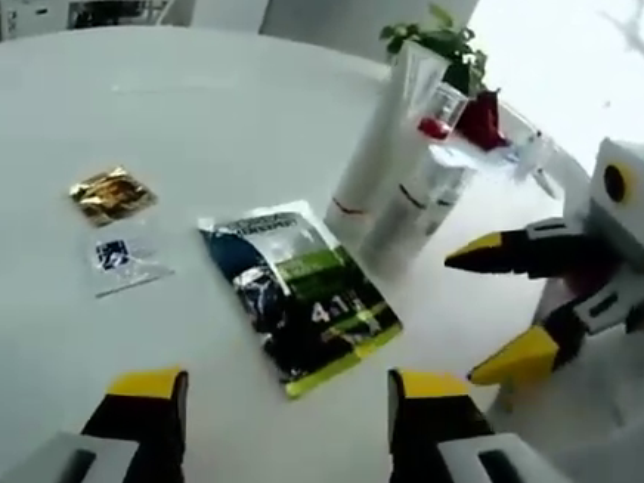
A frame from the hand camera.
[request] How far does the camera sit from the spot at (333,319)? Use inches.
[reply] Around 9.1 in.
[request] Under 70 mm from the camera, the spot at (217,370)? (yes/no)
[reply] no
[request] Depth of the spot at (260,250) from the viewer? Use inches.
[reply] Depth: 9.9 in.
